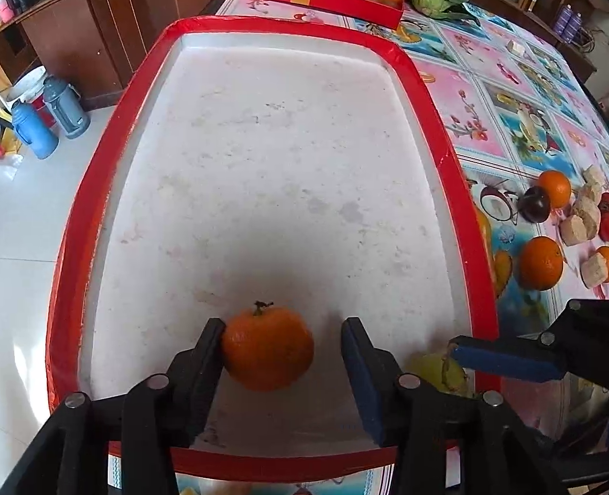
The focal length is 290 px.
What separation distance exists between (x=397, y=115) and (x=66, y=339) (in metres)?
0.253

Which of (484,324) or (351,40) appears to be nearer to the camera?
(484,324)

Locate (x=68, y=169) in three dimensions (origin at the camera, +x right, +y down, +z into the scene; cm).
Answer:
(-110.0, -37.4, 101.8)

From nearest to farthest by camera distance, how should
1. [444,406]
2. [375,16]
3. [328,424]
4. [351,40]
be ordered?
[444,406] → [328,424] → [351,40] → [375,16]

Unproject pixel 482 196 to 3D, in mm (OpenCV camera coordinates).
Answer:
(132, -37, 187)

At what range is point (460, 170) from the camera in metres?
0.156

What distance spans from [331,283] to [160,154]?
0.410 ft

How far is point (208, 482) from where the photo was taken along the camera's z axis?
0.334 feet

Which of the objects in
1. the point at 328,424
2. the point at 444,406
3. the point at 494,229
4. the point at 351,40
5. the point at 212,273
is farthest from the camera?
the point at 351,40

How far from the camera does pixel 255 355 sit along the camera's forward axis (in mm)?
96

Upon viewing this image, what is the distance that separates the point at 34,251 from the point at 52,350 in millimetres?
1294

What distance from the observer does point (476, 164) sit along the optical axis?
201mm

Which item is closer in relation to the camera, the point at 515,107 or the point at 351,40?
the point at 351,40

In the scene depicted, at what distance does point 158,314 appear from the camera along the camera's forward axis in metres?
0.123

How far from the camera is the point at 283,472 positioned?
0.085m

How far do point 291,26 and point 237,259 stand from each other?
206mm

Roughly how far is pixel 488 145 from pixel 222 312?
248 millimetres

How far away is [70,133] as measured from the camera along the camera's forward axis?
1049mm

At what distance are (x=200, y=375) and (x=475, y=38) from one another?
1.801 feet

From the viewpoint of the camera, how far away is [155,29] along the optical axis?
3.157ft

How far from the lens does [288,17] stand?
26.4 cm

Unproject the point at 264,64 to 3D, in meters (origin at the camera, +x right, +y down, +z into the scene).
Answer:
(-0.030, -0.149, 0.205)

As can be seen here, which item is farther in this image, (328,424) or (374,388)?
(328,424)
